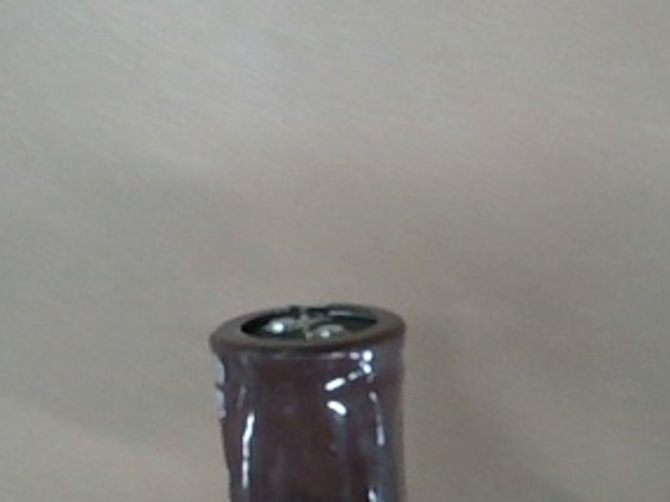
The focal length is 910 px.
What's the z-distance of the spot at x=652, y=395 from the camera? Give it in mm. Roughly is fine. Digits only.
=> 206
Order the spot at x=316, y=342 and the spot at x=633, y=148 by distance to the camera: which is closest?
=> spot at x=316, y=342
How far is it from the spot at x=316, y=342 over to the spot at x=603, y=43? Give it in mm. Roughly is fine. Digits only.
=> 107
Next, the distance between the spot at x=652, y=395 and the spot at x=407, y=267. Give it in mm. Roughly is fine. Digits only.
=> 65
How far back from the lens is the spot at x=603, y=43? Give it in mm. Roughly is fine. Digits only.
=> 195
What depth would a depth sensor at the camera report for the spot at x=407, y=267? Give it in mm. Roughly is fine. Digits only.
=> 207
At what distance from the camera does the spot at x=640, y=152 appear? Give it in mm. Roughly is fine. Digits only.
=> 198
